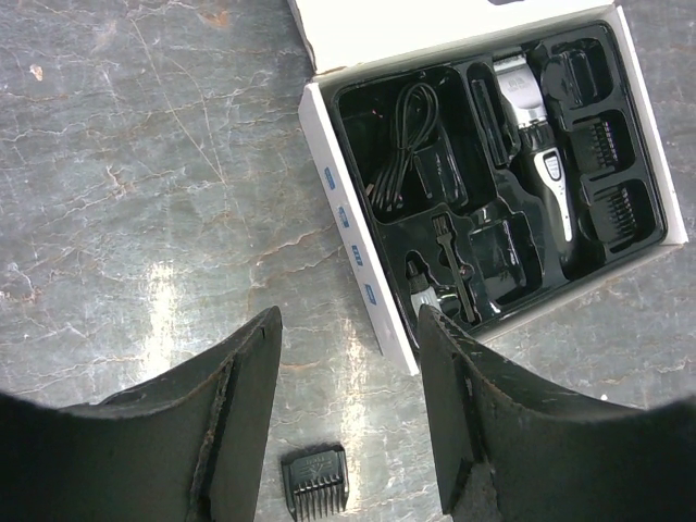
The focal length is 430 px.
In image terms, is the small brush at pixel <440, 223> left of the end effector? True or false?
false

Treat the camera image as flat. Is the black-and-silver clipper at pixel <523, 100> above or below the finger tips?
above

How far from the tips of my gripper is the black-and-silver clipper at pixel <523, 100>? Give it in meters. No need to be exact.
0.27 meters

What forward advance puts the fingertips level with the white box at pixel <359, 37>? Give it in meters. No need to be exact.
0.21 meters

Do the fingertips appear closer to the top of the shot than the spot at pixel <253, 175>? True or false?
false

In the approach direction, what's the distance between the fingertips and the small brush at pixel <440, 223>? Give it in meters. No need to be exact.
0.14 meters

